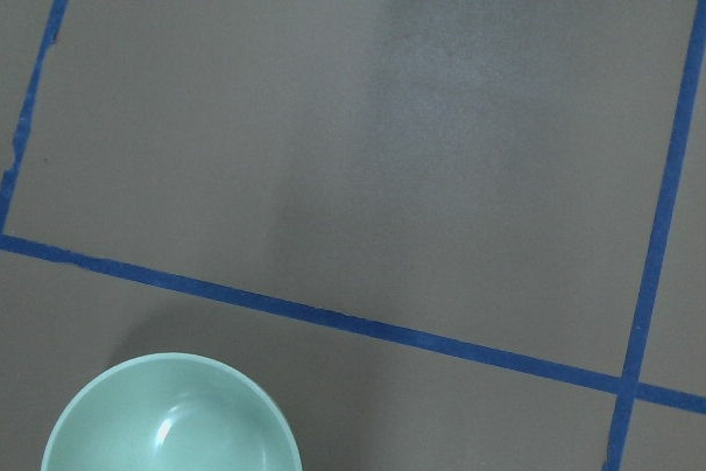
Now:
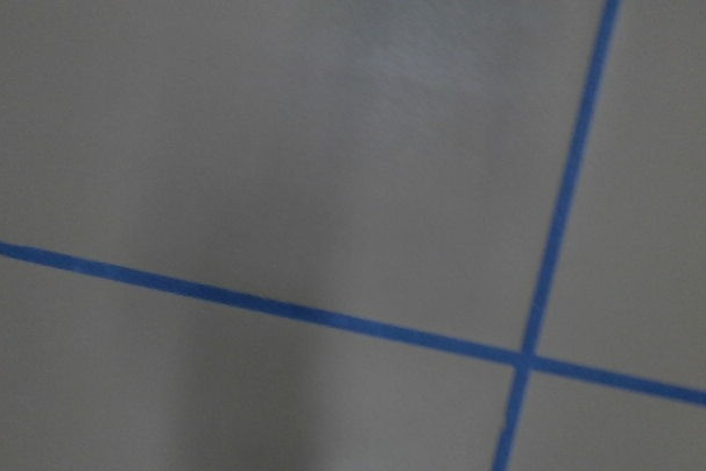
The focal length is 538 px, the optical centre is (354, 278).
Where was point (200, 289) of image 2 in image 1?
[279, 305]
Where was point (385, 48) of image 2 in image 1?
[471, 60]
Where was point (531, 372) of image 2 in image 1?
[634, 401]
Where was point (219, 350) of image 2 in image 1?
[297, 368]
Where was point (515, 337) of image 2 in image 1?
[616, 363]
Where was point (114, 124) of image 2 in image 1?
[198, 137]
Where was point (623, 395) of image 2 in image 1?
out of view
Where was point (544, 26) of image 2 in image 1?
[638, 35]
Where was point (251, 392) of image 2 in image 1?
[329, 414]
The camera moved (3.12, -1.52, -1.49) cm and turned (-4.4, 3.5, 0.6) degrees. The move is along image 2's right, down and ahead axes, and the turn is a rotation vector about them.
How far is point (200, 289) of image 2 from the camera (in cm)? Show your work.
Same point in image 1: (279, 305)
Lens distortion: small
Corrected for the turn = (279, 305) rotated by (4.4, -3.5, -0.6) degrees = (245, 265)
Disparity in x = 245 − 200 = 45 px
Pixels from centre = 245 − 354 = -109 px
Depth = (focal length × move right − pixels from centre × move ahead) ÷ disparity = (538 × 3.12 − (-109) × (-1.49)) ÷ 45 = (1678.56 − 162.41) ÷ 45 = 1516.15 ÷ 45 = 33.7 cm
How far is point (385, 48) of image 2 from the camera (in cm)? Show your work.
Same point in image 1: (471, 60)
Lens distortion: small
Corrected for the turn = (471, 60) rotated by (4.4, -3.5, -0.6) degrees = (438, 12)
Disparity in x = 438 − 385 = 53 px
Pixels from centre = 438 − 354 = 84 px
Depth = (focal length × move right − pixels from centre × move ahead) ÷ disparity = (538 × 3.12 − 84 × (-1.49)) ÷ 53 = (1678.56 − (-125.16)) ÷ 53 = 1803.72 ÷ 53 = 34.0 cm
